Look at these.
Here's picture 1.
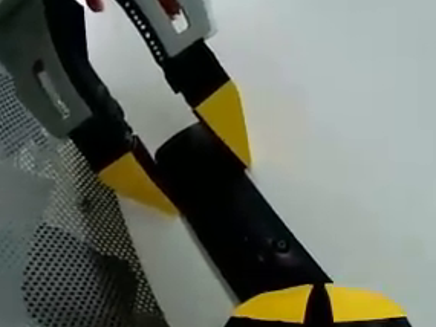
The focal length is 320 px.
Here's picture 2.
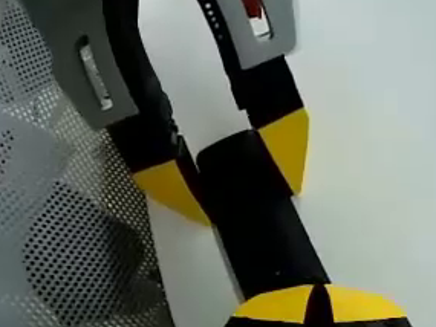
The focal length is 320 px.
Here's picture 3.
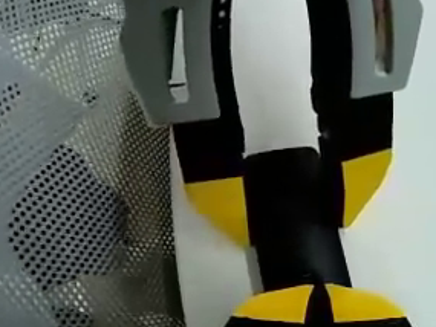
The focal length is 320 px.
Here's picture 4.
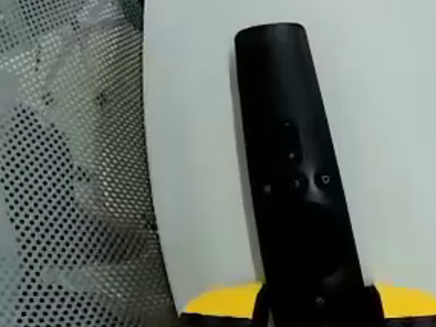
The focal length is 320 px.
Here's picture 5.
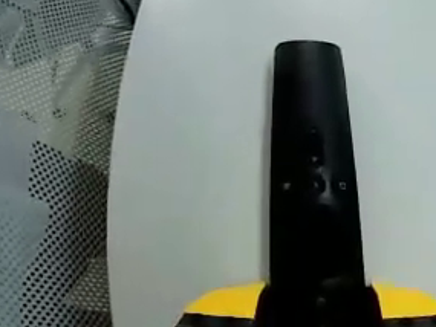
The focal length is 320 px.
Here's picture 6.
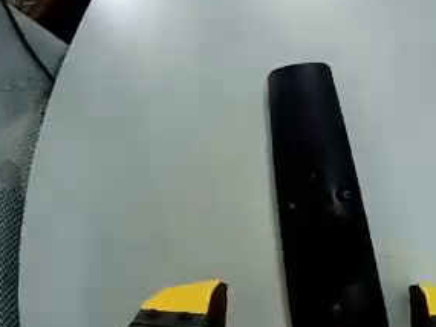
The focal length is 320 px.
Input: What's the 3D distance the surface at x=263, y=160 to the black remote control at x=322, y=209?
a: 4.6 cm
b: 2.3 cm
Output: a
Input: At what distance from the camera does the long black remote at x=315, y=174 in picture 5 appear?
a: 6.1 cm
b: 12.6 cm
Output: b
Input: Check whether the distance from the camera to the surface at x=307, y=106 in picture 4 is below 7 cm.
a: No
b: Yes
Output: a
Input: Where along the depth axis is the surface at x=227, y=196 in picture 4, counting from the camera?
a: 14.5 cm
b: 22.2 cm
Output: a
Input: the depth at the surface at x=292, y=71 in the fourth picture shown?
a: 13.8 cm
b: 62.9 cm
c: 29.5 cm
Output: a
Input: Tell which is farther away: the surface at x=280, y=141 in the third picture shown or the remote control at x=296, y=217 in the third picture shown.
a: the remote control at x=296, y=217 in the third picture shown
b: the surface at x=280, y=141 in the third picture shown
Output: b
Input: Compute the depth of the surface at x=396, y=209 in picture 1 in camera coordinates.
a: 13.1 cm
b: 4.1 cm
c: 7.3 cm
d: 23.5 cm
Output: a
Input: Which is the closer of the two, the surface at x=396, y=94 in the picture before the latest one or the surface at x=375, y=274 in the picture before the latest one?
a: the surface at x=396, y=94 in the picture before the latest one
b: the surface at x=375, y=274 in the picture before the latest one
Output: b
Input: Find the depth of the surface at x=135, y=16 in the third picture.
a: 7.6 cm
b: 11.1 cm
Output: a
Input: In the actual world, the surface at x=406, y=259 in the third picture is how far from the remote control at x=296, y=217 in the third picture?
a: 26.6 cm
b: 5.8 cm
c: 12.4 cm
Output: b
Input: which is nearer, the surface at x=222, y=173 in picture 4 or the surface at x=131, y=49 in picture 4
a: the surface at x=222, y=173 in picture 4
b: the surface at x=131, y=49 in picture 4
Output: a
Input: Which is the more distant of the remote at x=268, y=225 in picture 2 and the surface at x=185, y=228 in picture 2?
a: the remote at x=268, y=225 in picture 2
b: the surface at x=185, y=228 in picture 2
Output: b
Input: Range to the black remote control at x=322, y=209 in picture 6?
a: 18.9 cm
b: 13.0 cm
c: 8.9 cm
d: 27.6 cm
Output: b
